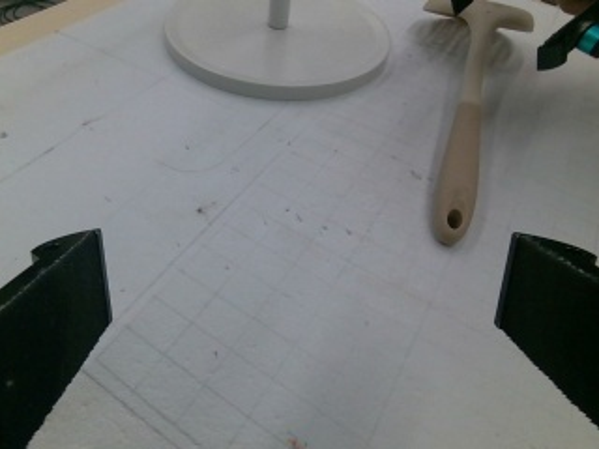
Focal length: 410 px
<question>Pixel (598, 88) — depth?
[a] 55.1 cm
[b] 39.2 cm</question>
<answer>b</answer>
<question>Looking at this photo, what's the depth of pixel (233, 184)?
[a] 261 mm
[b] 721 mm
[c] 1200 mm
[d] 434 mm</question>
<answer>a</answer>
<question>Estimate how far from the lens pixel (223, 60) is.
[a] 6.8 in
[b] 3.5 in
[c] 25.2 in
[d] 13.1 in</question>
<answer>d</answer>
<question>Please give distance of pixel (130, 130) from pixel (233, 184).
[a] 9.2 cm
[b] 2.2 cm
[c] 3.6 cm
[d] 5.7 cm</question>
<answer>a</answer>
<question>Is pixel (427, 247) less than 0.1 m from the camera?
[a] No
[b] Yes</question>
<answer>a</answer>
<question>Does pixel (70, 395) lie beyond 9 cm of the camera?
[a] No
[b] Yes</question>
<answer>b</answer>
